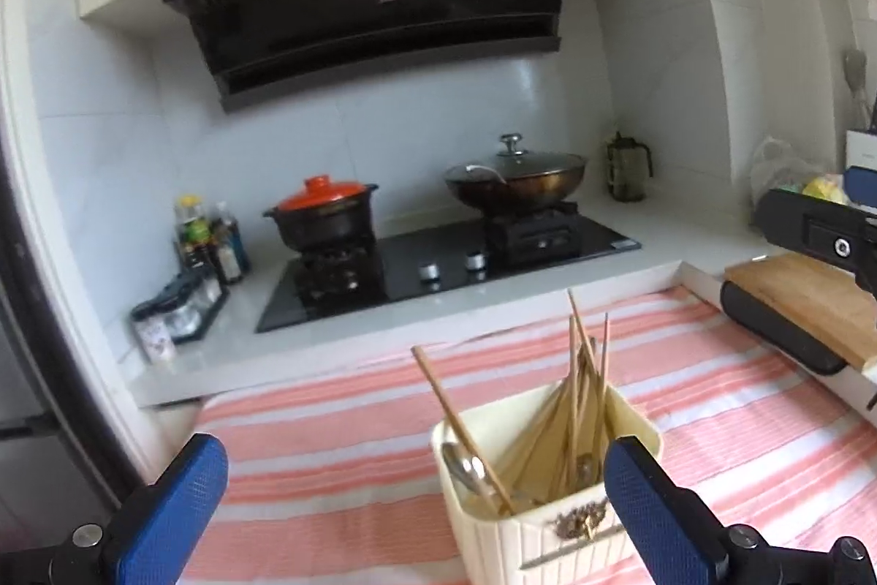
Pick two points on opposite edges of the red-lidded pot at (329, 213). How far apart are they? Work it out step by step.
Actual size ≈ 20.3 cm
Edges: (272, 219), (370, 206)
Size in the image = √((370 − 272)² + (219 − 206)²) = 99 px
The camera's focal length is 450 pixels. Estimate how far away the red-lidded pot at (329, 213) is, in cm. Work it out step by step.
Distance = focal length × actual size / size in the image = 450 × 20.3 / 99 = 92.3 cm
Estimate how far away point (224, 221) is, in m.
1.09
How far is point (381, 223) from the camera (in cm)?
122.7
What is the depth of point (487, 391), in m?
0.60
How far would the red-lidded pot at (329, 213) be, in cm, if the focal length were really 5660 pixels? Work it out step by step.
Distance = focal length × actual size / size in the image = 5660 × 20.3 / 99 = 1160.6 cm
